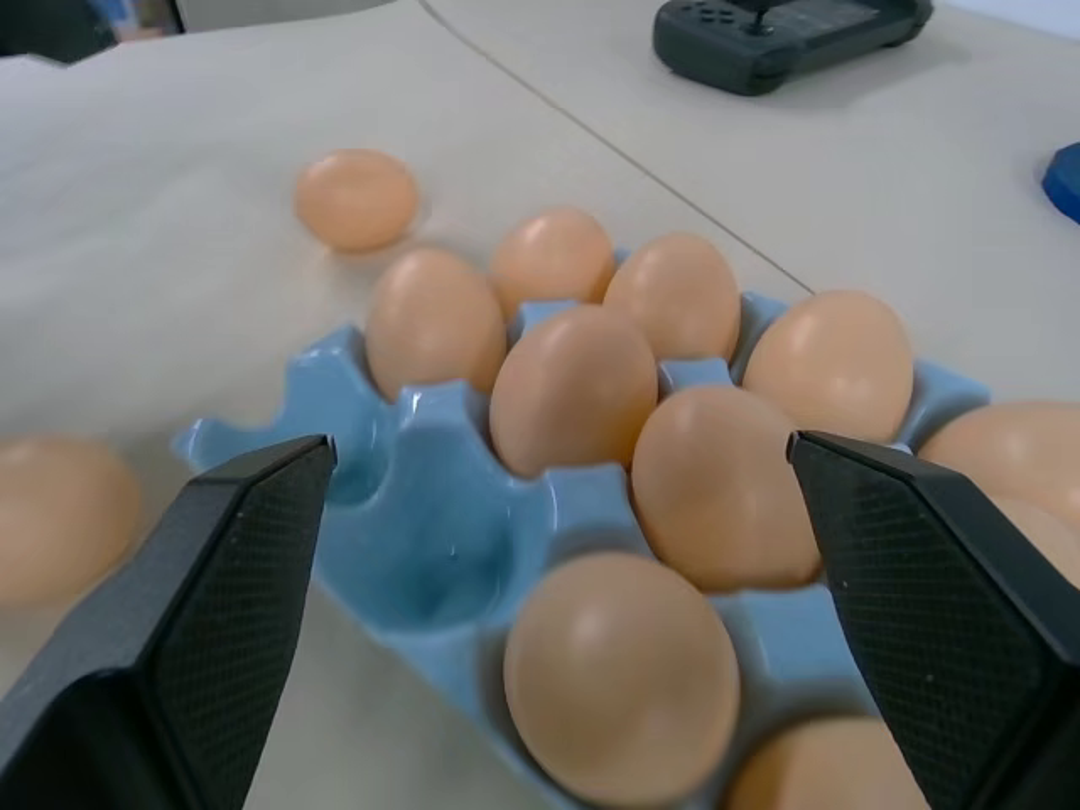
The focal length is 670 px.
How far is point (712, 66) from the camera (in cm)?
39.6
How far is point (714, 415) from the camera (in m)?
0.14
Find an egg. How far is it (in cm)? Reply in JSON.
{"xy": [620, 667], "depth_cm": 10.6}
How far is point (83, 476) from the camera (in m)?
0.15
